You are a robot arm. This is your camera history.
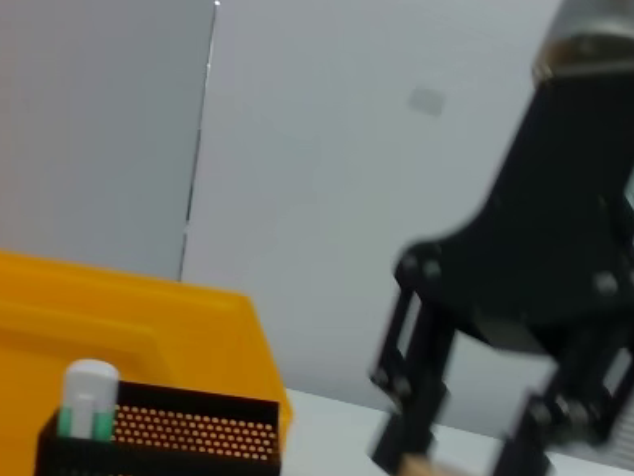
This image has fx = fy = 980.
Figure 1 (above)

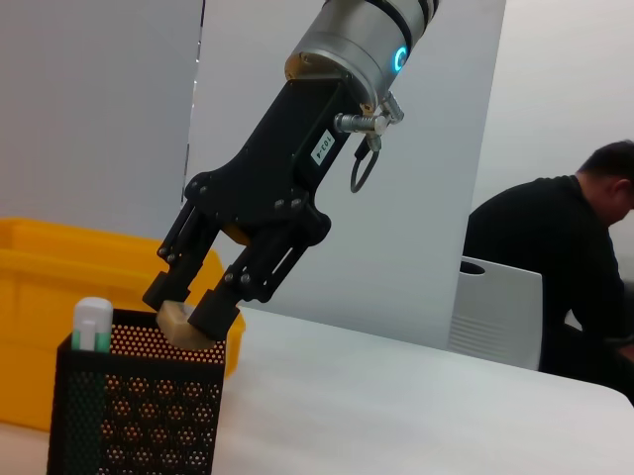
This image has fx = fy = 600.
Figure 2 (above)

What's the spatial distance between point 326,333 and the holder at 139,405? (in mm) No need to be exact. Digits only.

497

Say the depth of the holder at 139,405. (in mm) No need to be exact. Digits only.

259

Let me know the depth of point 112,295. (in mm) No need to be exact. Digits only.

382

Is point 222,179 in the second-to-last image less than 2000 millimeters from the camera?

Yes.

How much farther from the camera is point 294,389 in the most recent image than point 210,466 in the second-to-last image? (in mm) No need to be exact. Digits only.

267

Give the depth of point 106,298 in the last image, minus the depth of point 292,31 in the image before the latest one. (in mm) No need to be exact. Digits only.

-493

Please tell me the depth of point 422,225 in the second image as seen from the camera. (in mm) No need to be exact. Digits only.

828

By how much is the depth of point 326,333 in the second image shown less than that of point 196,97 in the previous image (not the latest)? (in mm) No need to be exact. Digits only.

138

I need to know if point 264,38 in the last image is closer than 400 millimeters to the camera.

No.

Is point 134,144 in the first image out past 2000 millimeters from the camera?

No.

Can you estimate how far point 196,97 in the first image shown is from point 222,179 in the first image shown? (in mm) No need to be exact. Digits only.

75

